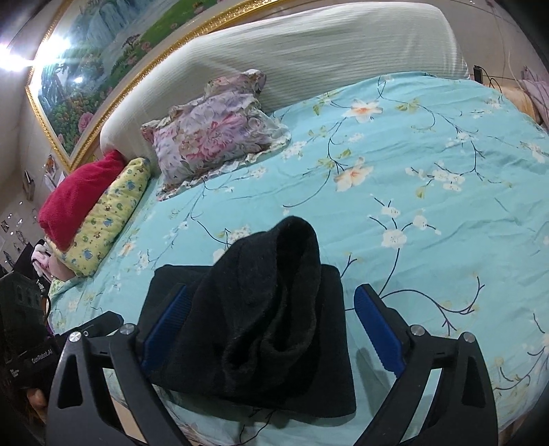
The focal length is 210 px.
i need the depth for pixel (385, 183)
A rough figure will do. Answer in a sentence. The camera is 250 millimeters from pixel (385, 183).
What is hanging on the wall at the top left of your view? It is a painting in a gold frame.
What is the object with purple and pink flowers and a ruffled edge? A floral pillow
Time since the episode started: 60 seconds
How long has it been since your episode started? 60 seconds
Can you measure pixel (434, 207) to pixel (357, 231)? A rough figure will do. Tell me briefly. Around 97 millimeters, point to point.
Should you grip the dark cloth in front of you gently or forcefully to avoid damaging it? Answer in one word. Gently
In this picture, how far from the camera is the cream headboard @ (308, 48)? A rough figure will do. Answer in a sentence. It's roughly 424 millimeters from the lens.
